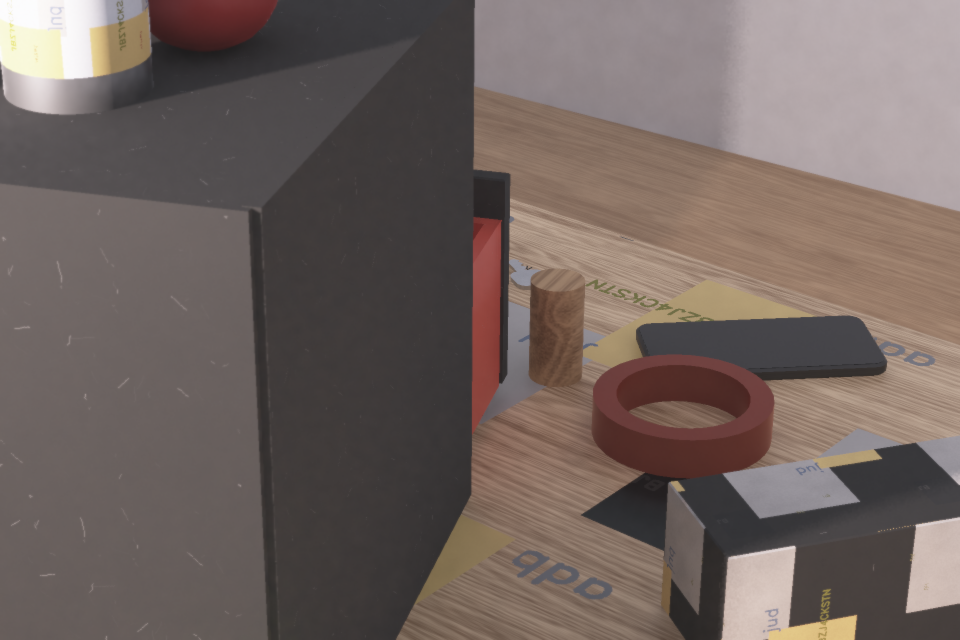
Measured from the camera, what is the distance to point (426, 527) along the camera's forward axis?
1.016 meters

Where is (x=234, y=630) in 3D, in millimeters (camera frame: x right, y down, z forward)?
(-97, 122, 804)

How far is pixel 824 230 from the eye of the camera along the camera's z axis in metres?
3.806

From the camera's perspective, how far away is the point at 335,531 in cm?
86.2

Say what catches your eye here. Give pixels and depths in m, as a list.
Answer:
- phone [773, 345]: 1.251 m

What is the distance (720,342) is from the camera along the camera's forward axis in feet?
4.114

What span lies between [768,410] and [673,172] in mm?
2945

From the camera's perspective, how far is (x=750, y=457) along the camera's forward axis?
1133 millimetres

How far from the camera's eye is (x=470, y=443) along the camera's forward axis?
1089mm

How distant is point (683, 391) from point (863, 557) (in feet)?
0.891

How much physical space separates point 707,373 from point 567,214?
2685mm

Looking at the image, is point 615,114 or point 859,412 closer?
point 859,412

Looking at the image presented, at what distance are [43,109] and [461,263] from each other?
0.274 metres

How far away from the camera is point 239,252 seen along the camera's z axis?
729mm

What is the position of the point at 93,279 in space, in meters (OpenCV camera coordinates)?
(-0.142, -0.015, 0.750)

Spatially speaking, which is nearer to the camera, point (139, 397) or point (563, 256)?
point (139, 397)

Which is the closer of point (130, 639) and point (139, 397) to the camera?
point (139, 397)

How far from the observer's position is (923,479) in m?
0.982
